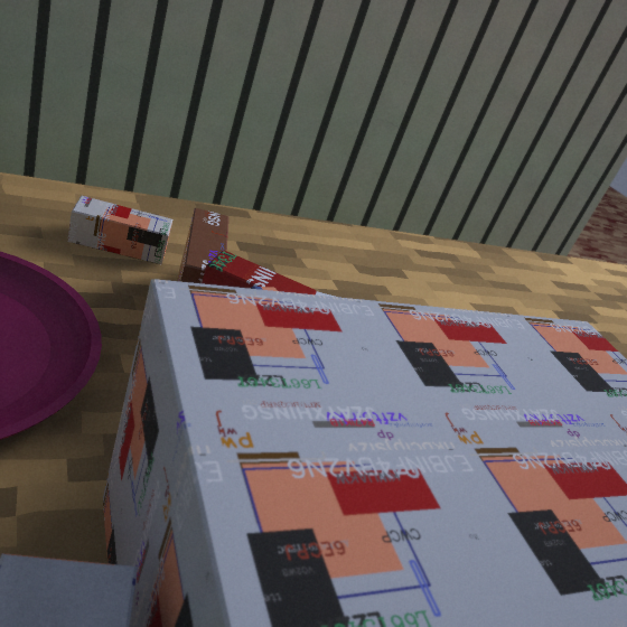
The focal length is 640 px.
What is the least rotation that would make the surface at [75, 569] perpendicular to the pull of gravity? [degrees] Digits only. 0
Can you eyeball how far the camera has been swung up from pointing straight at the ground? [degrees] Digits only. 59
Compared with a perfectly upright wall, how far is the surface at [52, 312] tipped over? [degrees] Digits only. 69
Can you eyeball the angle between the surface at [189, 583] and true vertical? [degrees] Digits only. 0
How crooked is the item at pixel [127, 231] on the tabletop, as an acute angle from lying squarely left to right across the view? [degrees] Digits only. 4
